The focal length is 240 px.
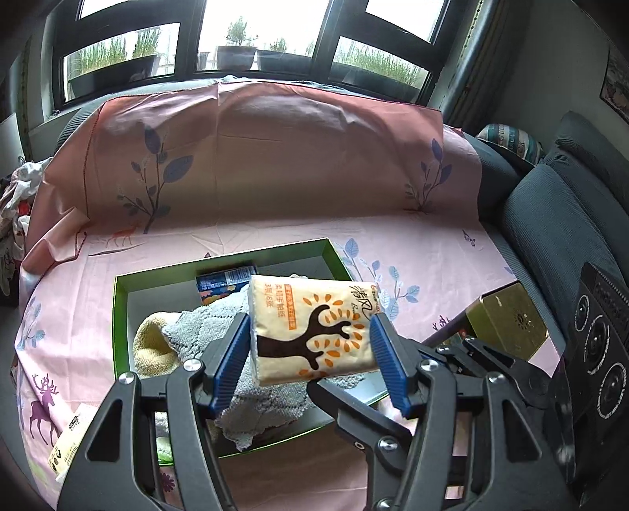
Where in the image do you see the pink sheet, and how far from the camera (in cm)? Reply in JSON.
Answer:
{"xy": [275, 189], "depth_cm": 42.7}

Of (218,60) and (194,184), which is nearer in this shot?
(194,184)

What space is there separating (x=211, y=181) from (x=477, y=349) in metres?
0.433

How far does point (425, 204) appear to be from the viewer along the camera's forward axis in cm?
55.4

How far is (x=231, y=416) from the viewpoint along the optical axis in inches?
5.19

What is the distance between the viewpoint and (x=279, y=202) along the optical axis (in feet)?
1.446

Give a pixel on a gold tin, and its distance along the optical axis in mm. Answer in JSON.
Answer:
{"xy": [511, 322], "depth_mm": 187}

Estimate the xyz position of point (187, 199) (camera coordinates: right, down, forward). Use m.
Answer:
(-0.232, -0.105, 0.384)

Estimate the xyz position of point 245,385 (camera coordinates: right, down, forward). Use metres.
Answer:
(-0.049, 0.089, 0.145)

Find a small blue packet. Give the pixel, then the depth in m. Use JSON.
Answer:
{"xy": [226, 279], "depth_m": 0.257}

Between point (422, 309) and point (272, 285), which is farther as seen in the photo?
point (422, 309)

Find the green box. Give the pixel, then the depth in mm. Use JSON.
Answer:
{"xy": [120, 315], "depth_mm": 189}

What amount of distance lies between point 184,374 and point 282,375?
0.042 m

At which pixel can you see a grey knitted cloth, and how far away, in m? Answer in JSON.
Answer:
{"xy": [205, 330], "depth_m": 0.170}

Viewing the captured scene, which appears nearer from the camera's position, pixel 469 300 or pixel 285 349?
pixel 285 349

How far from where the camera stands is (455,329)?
227mm

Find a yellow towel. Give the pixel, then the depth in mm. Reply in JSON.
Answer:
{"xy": [151, 350], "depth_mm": 171}

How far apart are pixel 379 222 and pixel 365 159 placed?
132 mm

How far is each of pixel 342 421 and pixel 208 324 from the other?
131 millimetres

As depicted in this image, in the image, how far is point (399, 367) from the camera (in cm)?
7.7

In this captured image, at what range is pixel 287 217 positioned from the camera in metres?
0.431

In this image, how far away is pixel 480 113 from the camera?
0.882 meters

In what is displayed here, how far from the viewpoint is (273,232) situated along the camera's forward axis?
39.5 centimetres
